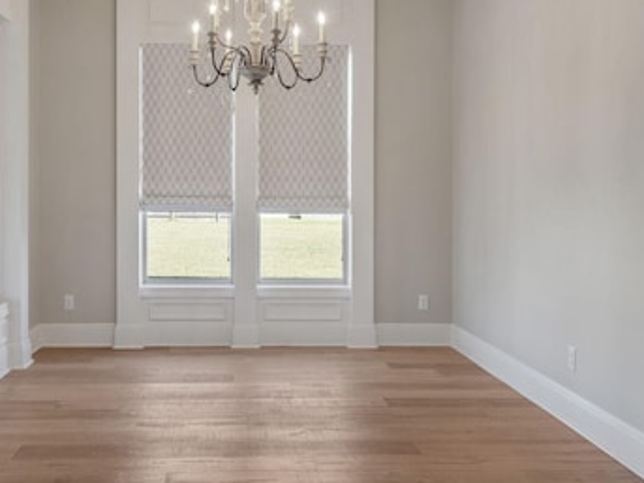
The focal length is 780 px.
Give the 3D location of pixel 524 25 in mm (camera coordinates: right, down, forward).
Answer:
(1287, -1379, 5018)

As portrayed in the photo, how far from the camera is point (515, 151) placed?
5207mm

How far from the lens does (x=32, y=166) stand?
19.8 ft

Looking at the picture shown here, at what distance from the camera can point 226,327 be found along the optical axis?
6585mm

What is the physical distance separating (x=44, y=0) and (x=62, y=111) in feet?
3.05

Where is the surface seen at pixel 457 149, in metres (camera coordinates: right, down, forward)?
(1.11, -0.76, 6.52)

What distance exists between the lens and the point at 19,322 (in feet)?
18.2

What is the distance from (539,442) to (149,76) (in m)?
4.14

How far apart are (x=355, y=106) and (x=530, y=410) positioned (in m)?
2.89

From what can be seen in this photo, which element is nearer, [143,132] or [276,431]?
[276,431]

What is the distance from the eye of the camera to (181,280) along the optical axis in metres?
6.58

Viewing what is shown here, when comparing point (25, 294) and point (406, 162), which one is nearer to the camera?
point (25, 294)

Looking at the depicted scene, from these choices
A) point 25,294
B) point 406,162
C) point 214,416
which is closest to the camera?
point 214,416

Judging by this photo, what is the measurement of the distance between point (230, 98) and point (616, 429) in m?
3.92

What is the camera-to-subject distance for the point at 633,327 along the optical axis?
3.75 meters

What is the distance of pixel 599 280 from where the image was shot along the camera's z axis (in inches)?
160

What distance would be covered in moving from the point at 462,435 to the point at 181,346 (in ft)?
9.57

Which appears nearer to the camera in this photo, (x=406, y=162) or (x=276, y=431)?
(x=276, y=431)

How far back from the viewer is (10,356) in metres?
5.53

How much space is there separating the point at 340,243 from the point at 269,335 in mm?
988

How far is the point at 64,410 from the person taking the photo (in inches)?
180

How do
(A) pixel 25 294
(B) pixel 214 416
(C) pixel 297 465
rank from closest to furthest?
(C) pixel 297 465 → (B) pixel 214 416 → (A) pixel 25 294

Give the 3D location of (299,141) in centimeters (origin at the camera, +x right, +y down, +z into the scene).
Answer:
(-19, -84, 656)
